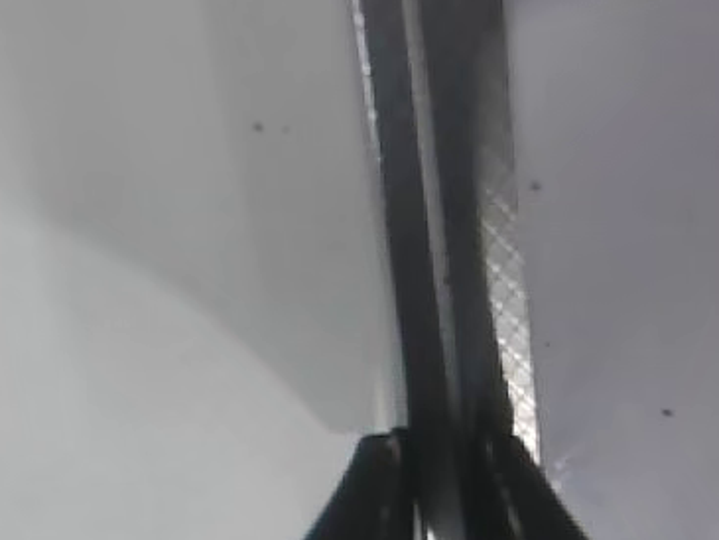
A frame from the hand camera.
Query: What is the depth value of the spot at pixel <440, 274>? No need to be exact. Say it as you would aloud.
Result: One hundred twenty-two millimetres.
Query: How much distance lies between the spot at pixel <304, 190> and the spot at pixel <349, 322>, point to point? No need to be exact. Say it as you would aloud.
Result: Nineteen millimetres.
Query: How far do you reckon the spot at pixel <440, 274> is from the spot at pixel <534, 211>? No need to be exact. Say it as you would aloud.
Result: Fifteen millimetres.
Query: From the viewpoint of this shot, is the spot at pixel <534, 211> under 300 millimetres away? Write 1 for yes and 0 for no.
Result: 1
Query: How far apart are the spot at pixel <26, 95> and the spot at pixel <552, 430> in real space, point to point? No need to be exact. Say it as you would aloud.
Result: Eighty millimetres.
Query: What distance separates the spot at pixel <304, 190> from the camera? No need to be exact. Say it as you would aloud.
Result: One hundred twenty-five millimetres.
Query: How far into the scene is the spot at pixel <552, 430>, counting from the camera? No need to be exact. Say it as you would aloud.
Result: One hundred thirty-three millimetres.
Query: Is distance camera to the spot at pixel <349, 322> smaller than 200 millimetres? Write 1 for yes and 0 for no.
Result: 1
